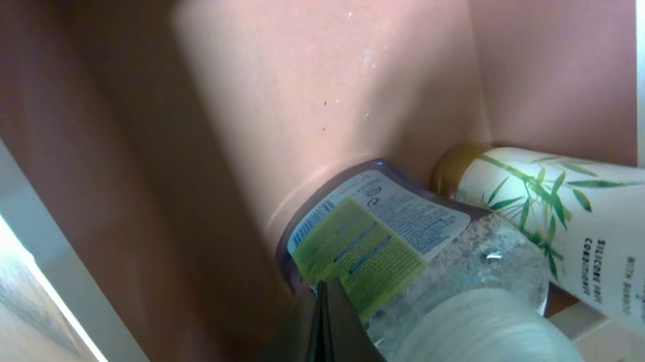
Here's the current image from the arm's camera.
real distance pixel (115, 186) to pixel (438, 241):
0.117 m
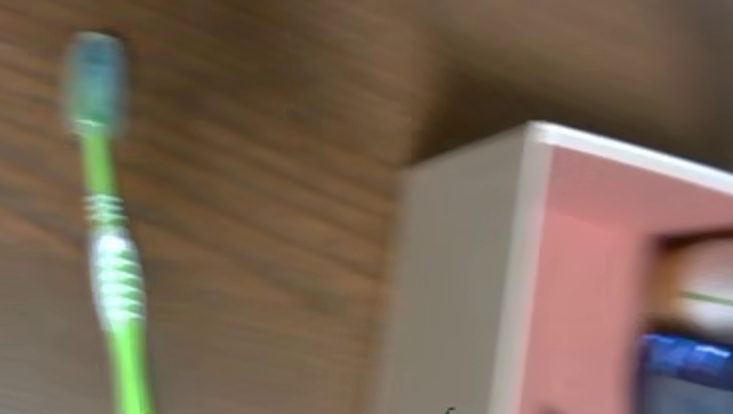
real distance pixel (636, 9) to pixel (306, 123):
0.201 m
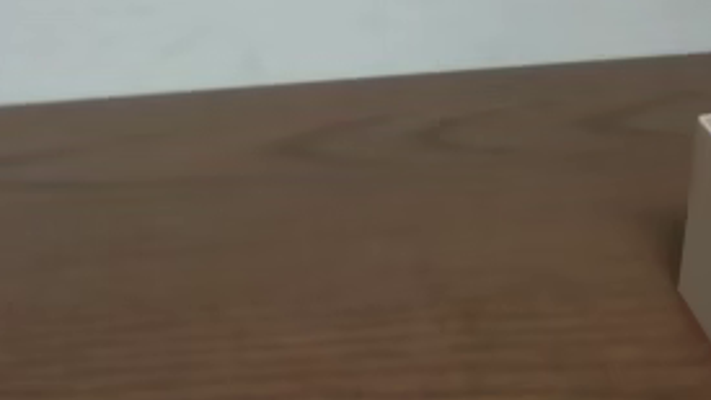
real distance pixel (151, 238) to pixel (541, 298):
0.211 m
